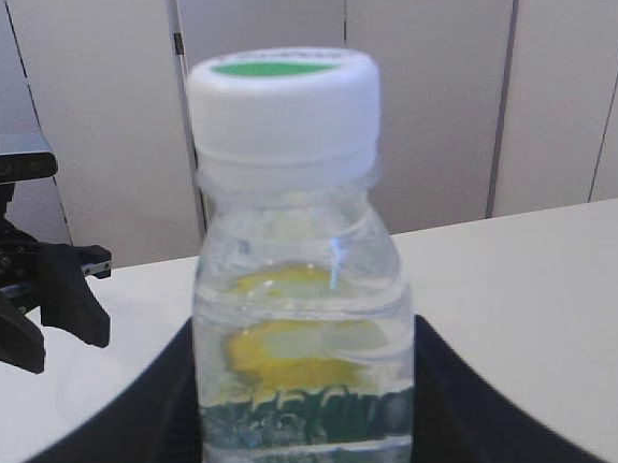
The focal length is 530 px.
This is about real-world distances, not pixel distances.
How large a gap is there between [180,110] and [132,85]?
115 mm

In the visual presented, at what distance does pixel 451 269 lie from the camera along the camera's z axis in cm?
82.0

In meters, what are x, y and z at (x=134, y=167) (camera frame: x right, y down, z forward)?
(-0.419, -0.155, 1.269)

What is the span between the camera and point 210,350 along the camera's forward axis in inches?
3.88

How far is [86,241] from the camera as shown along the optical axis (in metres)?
1.333

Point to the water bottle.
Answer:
[301, 303]

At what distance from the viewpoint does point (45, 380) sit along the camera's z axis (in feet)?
2.120

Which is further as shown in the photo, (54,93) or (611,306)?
(54,93)

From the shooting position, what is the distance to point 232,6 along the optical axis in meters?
1.165

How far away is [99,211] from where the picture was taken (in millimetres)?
1303

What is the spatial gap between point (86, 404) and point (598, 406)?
567 mm

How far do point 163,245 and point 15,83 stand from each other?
19.72 inches

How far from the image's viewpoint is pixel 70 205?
4.215 ft

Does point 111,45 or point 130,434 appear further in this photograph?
point 111,45

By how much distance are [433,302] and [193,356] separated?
68.9 cm

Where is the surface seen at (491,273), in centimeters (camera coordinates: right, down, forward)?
(27.7, 6.3, 80.4)

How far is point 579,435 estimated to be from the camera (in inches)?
21.68

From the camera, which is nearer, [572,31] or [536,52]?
[572,31]
